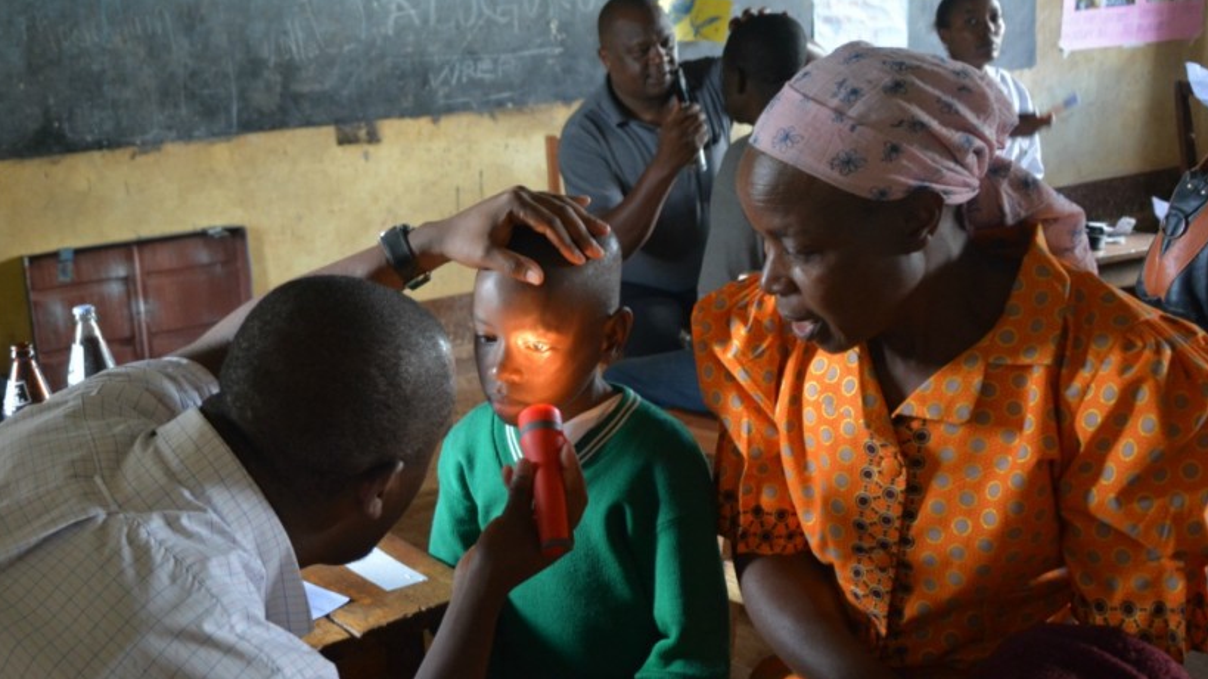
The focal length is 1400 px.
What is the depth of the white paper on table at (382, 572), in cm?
219.3
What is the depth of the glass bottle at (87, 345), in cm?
279.3
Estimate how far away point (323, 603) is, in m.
2.074
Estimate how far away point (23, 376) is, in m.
2.816
